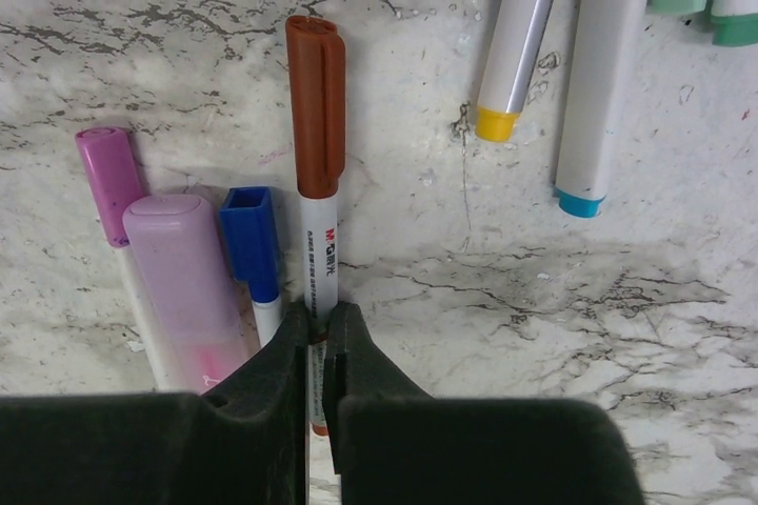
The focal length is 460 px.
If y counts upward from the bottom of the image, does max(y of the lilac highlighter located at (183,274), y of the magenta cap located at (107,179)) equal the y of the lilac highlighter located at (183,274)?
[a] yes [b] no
[b] no

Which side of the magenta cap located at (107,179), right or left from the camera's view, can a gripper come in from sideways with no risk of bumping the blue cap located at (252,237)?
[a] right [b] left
[b] left

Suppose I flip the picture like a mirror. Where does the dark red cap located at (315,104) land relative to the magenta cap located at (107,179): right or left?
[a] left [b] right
[a] left

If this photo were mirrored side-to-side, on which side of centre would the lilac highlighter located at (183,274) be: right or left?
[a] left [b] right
[b] right

